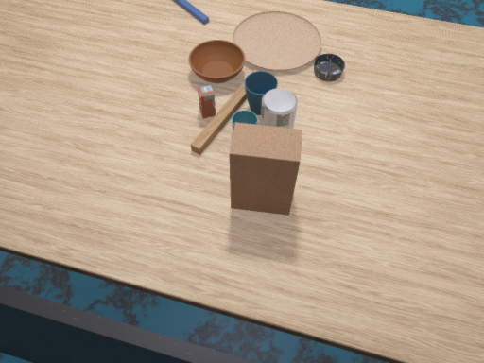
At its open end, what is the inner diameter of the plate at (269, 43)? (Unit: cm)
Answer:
23.2 cm.
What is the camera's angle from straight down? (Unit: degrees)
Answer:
33 degrees.
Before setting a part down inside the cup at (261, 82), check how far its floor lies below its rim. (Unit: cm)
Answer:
7.4 cm.
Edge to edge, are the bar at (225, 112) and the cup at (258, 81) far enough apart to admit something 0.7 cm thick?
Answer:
Yep.
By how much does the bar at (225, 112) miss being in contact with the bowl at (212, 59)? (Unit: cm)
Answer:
2.2 cm.
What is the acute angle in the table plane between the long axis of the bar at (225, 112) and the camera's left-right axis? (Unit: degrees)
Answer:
59 degrees.
